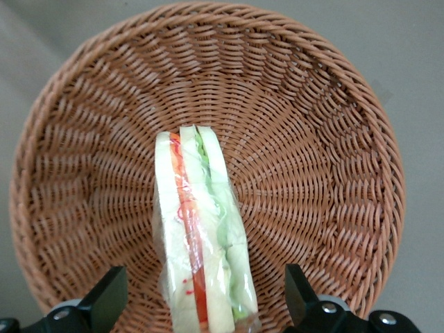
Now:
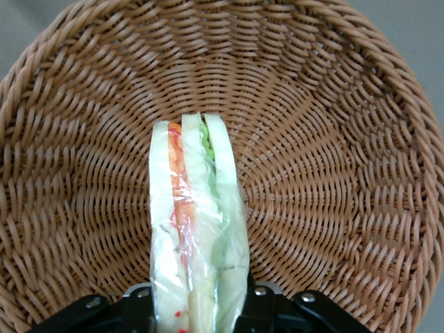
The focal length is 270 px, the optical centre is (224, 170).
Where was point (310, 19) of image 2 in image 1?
[284, 44]
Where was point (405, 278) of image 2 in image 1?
[369, 257]
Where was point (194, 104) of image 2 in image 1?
[190, 115]
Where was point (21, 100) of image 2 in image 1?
[49, 119]
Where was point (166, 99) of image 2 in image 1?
[166, 112]
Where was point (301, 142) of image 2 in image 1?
[282, 145]
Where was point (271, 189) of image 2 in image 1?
[258, 185]
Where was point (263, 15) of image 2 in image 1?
[246, 41]
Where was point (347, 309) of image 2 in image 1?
[323, 285]
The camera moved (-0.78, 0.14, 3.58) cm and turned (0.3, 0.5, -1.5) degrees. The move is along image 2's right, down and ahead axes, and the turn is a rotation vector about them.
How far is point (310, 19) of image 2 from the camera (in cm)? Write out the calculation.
In image 1: (284, 44)
Lens distortion: small
Without the rotation = (284, 44) rotated by (-0.3, -0.5, 1.5) degrees = (285, 48)
Disparity in y = 48 - 19 = 29 px
Pixels from centre = 48 - 170 = -122 px
Depth = (focal length · move down - pixels from centre · move ahead) / disparity = (270 · 0.14 - (-122) · 3.58) / 29 = (37.8 - (-436.76)) / 29 = 474.56 / 29 = 16.4 cm
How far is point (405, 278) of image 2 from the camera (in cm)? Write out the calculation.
In image 1: (369, 257)
Lens distortion: small
Without the rotation = (369, 257) rotated by (-0.3, -0.5, 1.5) degrees = (364, 262)
Disparity in x = 364 - 405 = -41 px
Pixels from centre = 364 - 224 = 140 px
Depth = (focal length · move right - pixels from centre · move ahead) / disparity = (270 · (-0.78) - 140 · 3.58) / (-41) = (-210.6 - 501.2) / (-41) = -711.8 / (-41) = 17.4 cm
